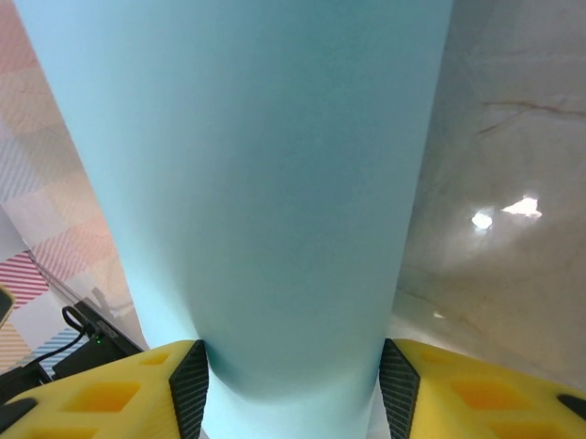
Is pixel (x=114, y=83) less than 16 cm away from where the picture was taken? (Y/N) Y.
Let me know the depth of the paper located at (x=264, y=180). I need it in centimetres. Approximately 6.5 cm.
Which is farther out, pixel (x=437, y=351) or pixel (x=92, y=366)? Pixel (x=92, y=366).
How far away does pixel (x=513, y=373) sit from the point where this was shot? I need it in centimetres. Approximately 6.9 cm.
From the paper located at (x=264, y=180), how far is pixel (x=513, y=373)? I need it in centimetres. Approximately 5.9 cm.
Is pixel (x=578, y=282) more distant from the camera than 10 cm? (Y/N) N.
depth from camera for pixel (x=241, y=218)
I need it in centimetres. Approximately 7.0 cm.
distance from camera to pixel (x=316, y=262)? I need it in centimetres. Approximately 7.3 cm.
